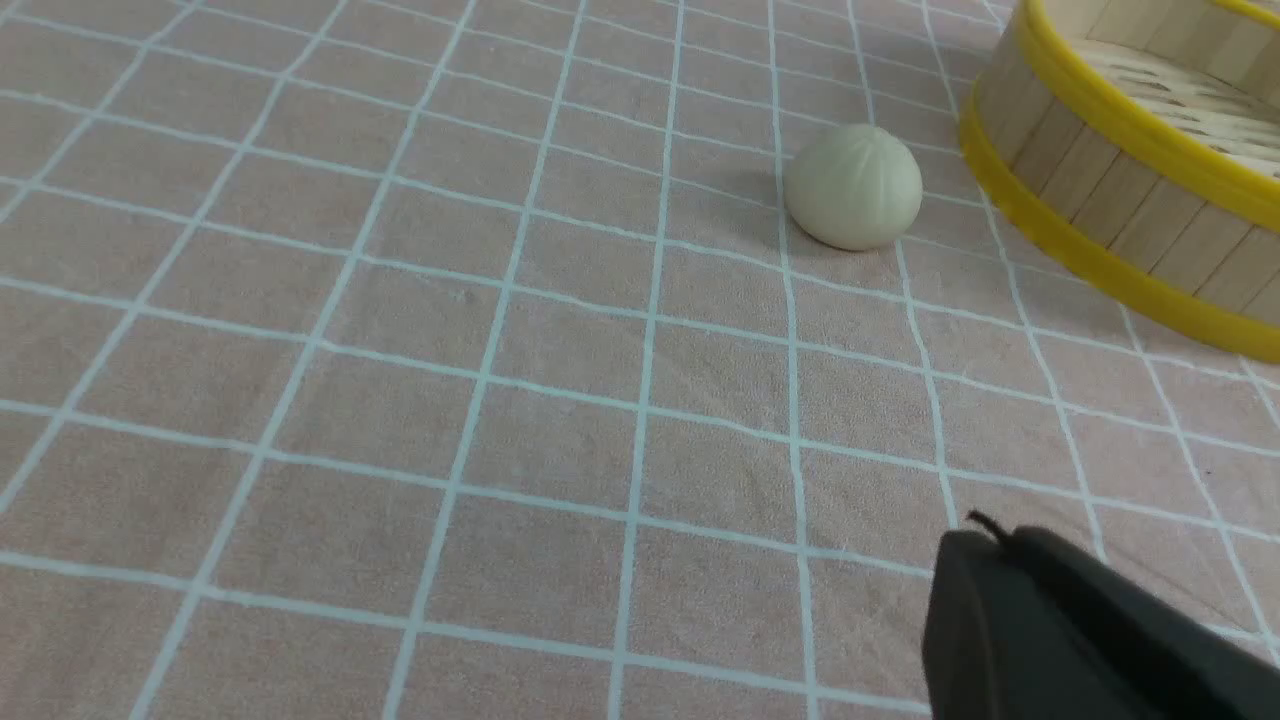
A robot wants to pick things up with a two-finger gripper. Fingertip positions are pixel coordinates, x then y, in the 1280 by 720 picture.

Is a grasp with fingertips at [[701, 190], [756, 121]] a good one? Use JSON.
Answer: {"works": false, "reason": "misses"}

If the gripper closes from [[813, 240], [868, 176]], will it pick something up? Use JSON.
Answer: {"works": true}

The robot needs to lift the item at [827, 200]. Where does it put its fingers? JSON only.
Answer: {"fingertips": [[767, 161], [929, 245]]}

